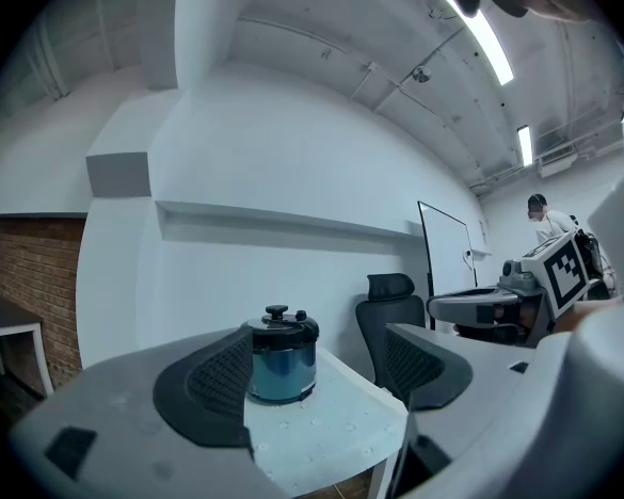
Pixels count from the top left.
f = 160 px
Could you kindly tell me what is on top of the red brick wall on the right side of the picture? The brick wall is actually on the left side of the picture, with a white wall surface above it.
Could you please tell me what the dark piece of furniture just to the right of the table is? It is a black office chair with a headrest.
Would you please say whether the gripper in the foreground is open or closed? The gripper is open, with a clear gap between its two fingers.
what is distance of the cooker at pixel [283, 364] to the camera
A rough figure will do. 0.37 m
